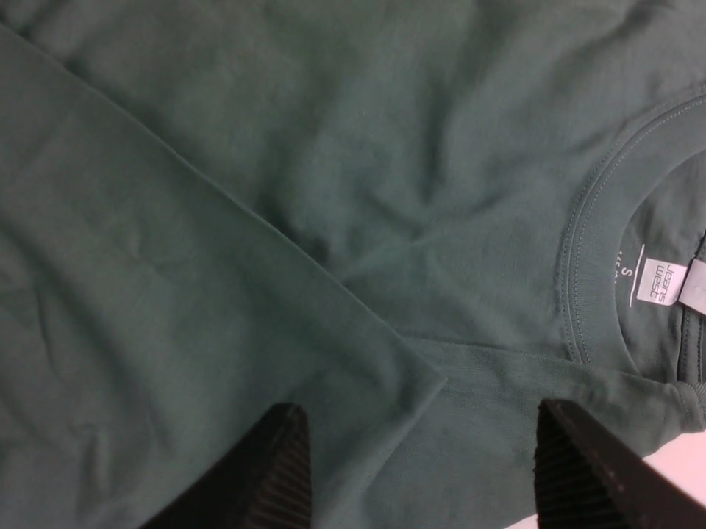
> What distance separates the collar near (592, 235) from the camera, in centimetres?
30.2 centimetres
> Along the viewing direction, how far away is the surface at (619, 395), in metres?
0.286 metres
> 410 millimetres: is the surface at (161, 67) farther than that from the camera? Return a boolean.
False
